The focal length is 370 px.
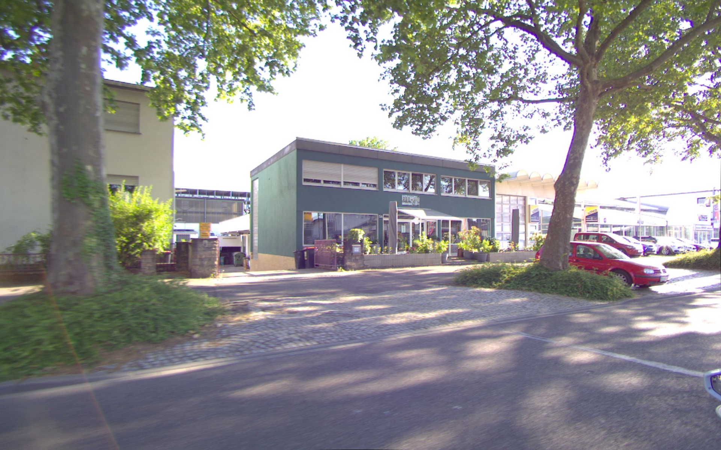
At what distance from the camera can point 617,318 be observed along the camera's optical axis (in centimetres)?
708

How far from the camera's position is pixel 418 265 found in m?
17.0

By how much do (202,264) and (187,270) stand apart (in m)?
1.35

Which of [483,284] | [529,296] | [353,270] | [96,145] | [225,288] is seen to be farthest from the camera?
[353,270]

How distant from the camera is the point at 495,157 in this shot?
51.6ft

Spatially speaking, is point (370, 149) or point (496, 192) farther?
point (496, 192)

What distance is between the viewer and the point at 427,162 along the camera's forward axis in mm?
24809

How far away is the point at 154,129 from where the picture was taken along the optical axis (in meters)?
17.1

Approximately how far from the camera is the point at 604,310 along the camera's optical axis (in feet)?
25.9

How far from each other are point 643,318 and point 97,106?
10241mm

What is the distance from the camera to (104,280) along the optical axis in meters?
5.62

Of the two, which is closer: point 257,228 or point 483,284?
point 483,284

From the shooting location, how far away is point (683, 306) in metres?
8.45

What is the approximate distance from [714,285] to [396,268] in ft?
36.1

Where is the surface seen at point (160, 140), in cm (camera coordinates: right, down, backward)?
(-944, -389, -1718)

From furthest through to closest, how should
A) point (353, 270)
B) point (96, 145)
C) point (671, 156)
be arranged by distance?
point (671, 156)
point (353, 270)
point (96, 145)

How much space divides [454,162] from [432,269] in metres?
12.8

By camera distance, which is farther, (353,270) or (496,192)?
(496,192)

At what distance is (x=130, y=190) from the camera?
1423cm

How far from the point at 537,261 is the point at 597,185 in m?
26.3

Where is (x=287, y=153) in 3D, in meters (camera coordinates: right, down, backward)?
(-4.41, -4.15, -21.37)

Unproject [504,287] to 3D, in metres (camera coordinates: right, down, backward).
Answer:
(4.06, 1.64, -10.64)

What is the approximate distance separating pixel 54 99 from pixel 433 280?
405 inches
